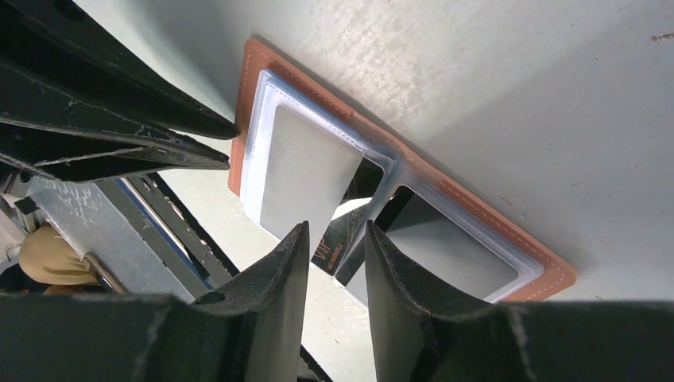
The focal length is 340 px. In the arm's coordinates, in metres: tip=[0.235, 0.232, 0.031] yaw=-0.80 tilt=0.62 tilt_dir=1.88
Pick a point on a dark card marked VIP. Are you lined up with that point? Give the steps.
Dark card marked VIP: at (350, 239)
Going straight down, the gripper lands at: (350, 215)
Offset right in the picture: about 0.000 m
Offset up in the picture: about -0.014 m
Picture right, in the arm's axes = (cos(yaw), sin(yaw)) = (cos(-0.80), sin(-0.80)) = (0.697, -0.717)
Picture up, in the arm's axes = (-sin(yaw), cos(yaw)) = (0.717, 0.697)
Move = offset right * picture right + offset up * picture up = 0.000 * (0.697, -0.717) + (-0.014) * (0.717, 0.697) = (-0.010, -0.010) m
Target = tip + move = (0.235, 0.232) + (-0.010, -0.010) = (0.225, 0.222) m
Length of the move = sqrt((-0.010)^2 + (-0.010)^2) = 0.014 m
Lined up (within 0.02 m)? 0.014 < 0.02, so yes
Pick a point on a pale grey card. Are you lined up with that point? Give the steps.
Pale grey card: at (303, 174)
Going straight down, the gripper lands at: (350, 215)
Offset right in the picture: about -0.027 m
Offset up in the picture: about 0.012 m
Picture right, in the arm's axes = (cos(yaw), sin(yaw)) = (cos(-0.80), sin(-0.80)) = (0.697, -0.717)
Picture up, in the arm's axes = (-sin(yaw), cos(yaw)) = (0.717, 0.697)
Move = offset right * picture right + offset up * picture up = -0.027 * (0.697, -0.717) + 0.012 * (0.717, 0.697) = (-0.010, 0.028) m
Target = tip + move = (0.235, 0.232) + (-0.010, 0.028) = (0.225, 0.260) m
Length of the move = sqrt((-0.010)^2 + 0.028^2) = 0.030 m
Lined up (within 0.02 m)? 0.030 >= 0.02, so no
